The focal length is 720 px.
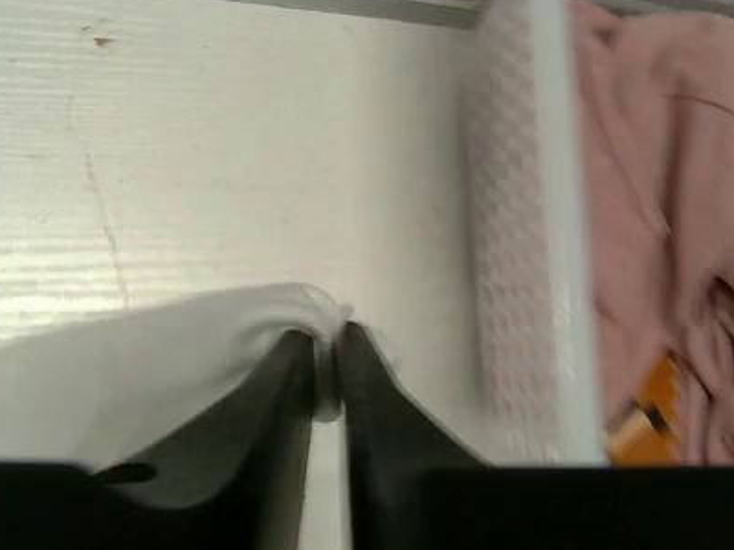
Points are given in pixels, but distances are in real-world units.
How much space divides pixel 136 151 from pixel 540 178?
0.456ft

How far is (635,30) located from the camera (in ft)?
0.91

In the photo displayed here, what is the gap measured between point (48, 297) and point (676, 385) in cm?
24.8

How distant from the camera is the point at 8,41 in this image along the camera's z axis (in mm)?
238

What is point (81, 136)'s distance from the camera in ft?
0.80

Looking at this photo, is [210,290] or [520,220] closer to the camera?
[520,220]

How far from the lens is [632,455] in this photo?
299 millimetres

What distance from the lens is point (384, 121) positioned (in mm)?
291

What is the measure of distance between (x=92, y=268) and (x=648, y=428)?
0.23 metres

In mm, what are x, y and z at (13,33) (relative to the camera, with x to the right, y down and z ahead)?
(-120, -82, 239)

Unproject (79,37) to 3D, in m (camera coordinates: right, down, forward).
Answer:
(-0.100, -0.083, 0.247)

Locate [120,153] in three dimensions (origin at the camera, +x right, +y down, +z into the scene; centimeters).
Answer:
(-8.6, -4.2, 24.8)

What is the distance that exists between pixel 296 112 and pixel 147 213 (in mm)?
70

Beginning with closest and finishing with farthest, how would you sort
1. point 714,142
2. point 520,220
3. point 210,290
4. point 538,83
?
1. point 538,83
2. point 520,220
3. point 210,290
4. point 714,142

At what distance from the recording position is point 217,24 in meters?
0.27

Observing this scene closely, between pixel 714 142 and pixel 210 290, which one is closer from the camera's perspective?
pixel 210 290

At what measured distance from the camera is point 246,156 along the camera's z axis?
266mm

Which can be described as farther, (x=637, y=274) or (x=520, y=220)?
(x=637, y=274)

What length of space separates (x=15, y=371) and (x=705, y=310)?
26.1 cm

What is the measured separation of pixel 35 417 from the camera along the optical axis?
23.0 cm

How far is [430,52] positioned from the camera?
0.30 m

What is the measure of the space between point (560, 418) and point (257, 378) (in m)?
0.11

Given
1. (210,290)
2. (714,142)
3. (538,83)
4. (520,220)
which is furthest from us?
(714,142)
